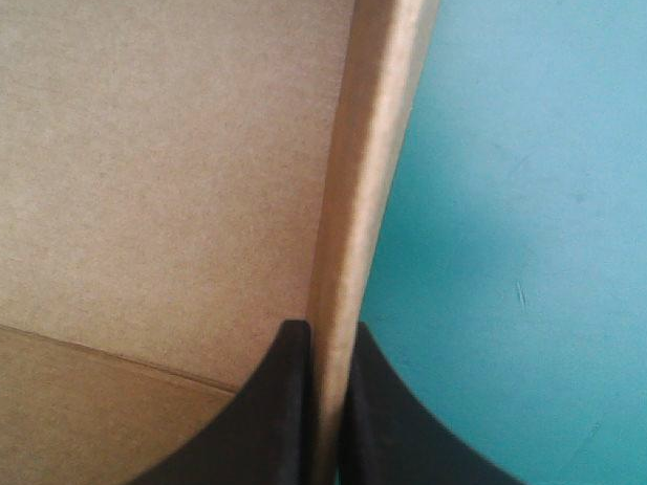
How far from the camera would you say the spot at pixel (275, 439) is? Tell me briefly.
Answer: Seen from the camera, the spot at pixel (275, 439) lies at a depth of 7.4 cm.
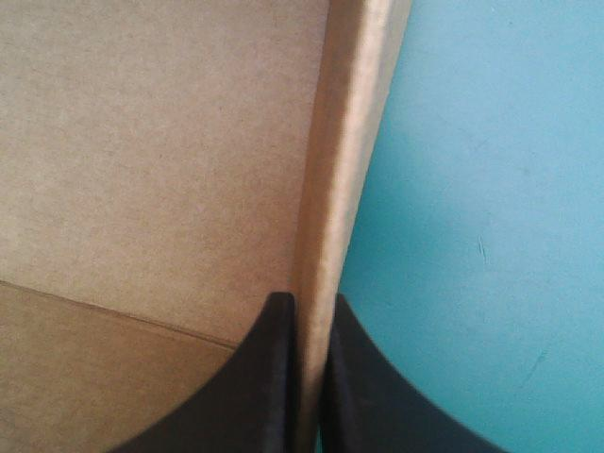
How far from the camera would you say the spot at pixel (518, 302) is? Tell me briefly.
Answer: Seen from the camera, the spot at pixel (518, 302) lies at a depth of 20.4 cm.
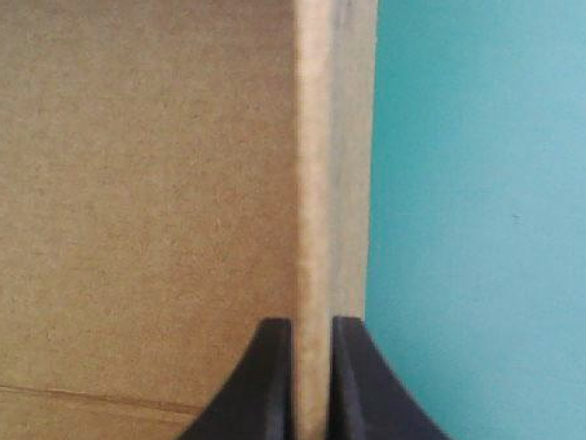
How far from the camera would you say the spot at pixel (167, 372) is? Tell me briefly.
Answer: Seen from the camera, the spot at pixel (167, 372) lies at a depth of 19.7 cm.
